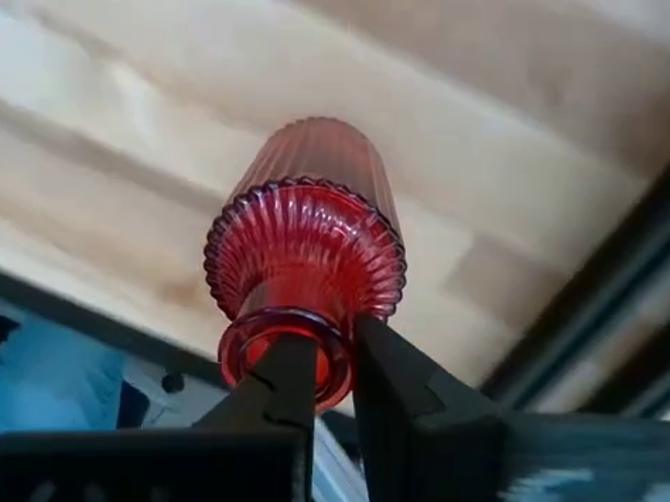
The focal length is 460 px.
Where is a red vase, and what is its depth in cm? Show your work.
Position in the image: (304, 266)
Edges: (219, 215), (392, 312)
Span in the image = √((392 − 219)² + (312 − 215)²) = 198 px
True span ≈ 5.5 cm
Distance = focal length × true span ÷ span in the image = 460 × 5.5 ÷ 198 = 12.8 cm
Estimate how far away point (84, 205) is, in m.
0.228
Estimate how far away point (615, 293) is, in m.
0.202
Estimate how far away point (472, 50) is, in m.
0.179
